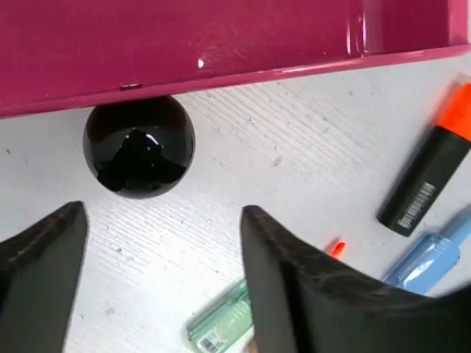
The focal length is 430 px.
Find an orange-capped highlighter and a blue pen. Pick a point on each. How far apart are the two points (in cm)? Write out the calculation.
Orange-capped highlighter: pixel (470, 109), depth: about 26.6 cm
Blue pen: pixel (433, 256), depth: about 28.7 cm
Offset across the image: about 9.7 cm
Depth offset = 28.7 - 26.6 = 2.1 cm
Total distance = sqrt(offset across the image^2 + depth offset^2) = sqrt(9.7^2 + 2.1^2) = 9.9 cm
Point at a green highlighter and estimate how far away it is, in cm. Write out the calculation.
Pixel: (225, 321)
Edge pixels: (211, 306), (238, 338)
Span in pixels = sqrt((238 - 211)^2 + (338 - 306)^2) = 42 px
Actual span: about 2.7 cm
Distance from the camera = focal length * actual span / span in pixels = 430 * 2.7 / 42 = 27.6 cm
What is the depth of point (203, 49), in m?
0.23
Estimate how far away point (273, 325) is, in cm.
9.5
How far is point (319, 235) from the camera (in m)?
0.29
